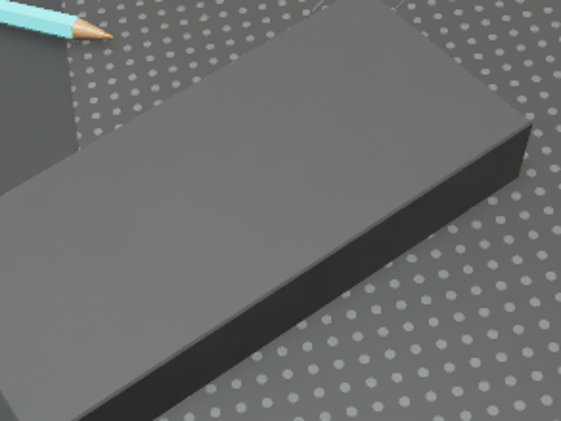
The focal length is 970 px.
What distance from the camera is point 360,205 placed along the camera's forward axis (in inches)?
11.96

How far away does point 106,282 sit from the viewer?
0.291 meters

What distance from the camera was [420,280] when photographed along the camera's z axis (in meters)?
0.323

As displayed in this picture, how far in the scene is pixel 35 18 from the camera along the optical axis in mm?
390

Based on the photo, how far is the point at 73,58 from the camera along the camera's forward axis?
0.389m

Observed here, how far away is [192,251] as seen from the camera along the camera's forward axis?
11.66 inches

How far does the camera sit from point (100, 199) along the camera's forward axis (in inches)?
12.17

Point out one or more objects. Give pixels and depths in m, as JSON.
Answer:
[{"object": "box", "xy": [217, 222], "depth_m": 0.302}]

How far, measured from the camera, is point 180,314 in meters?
0.284
